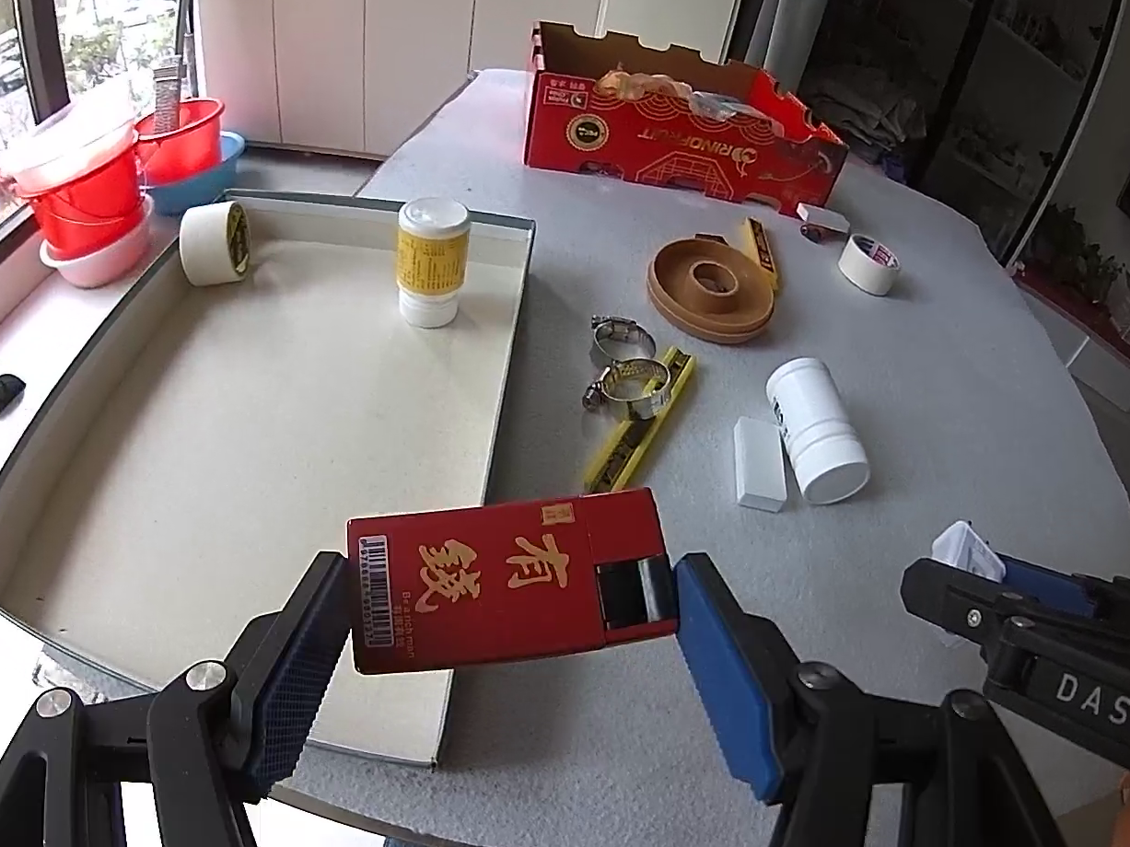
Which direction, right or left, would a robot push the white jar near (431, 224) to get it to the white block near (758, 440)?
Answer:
right
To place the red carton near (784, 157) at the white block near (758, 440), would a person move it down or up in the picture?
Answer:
down
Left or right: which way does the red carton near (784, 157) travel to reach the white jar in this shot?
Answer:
left
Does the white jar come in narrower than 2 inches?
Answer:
yes
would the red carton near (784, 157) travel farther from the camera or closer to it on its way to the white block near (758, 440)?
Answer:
closer
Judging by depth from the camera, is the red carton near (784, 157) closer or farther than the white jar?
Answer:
farther
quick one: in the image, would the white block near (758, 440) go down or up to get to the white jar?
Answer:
up
